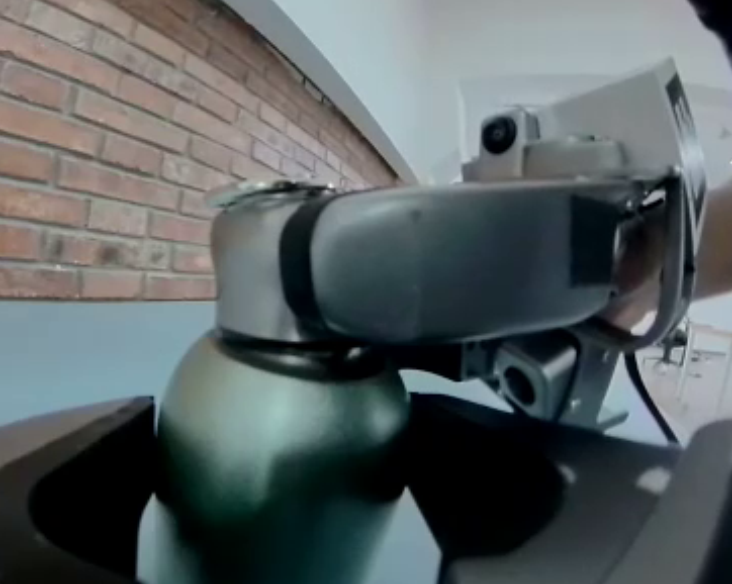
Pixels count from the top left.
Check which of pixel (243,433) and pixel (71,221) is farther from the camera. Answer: pixel (71,221)
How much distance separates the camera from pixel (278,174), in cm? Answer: about 75.0 cm
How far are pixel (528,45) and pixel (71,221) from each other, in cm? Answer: about 228.1 cm
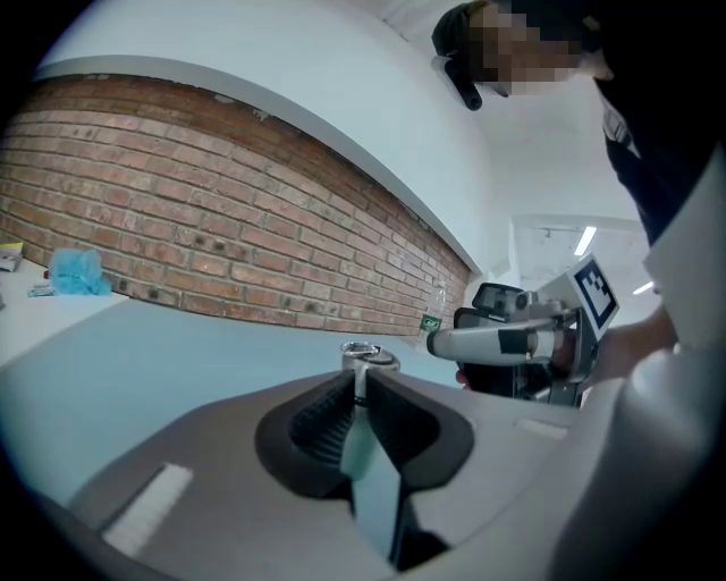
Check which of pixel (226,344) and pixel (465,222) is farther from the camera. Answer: pixel (465,222)
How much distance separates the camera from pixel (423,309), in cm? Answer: about 105.9 cm
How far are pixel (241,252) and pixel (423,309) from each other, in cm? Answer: about 99.8 cm
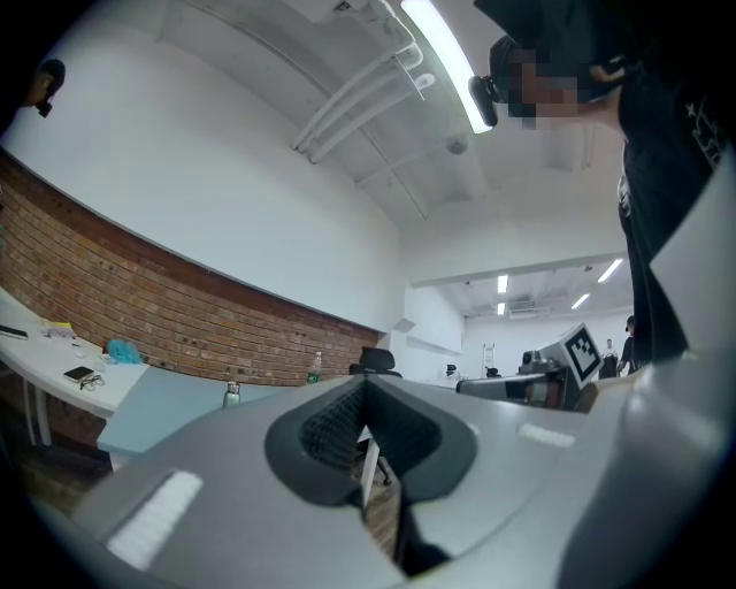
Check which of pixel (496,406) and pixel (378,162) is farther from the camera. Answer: pixel (378,162)
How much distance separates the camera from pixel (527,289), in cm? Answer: about 377.3 cm
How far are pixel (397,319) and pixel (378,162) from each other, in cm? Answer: about 180.6 cm
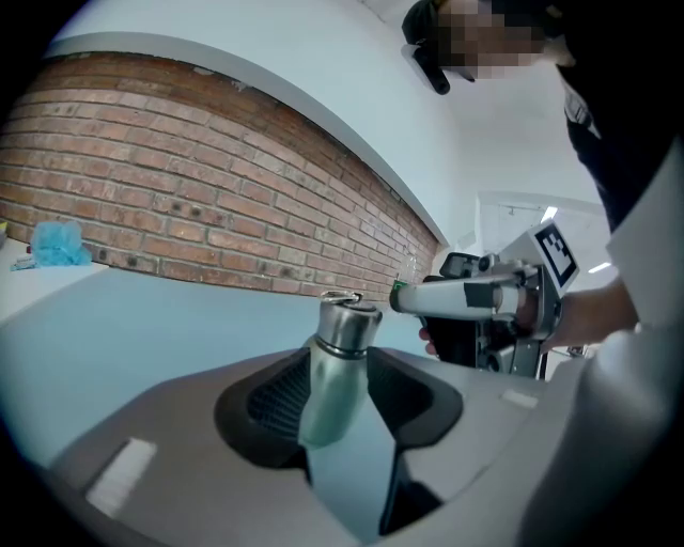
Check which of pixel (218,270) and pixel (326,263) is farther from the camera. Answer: pixel (326,263)
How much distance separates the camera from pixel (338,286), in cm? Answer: about 75.4 cm
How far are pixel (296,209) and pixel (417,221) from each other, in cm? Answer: about 95.0 cm
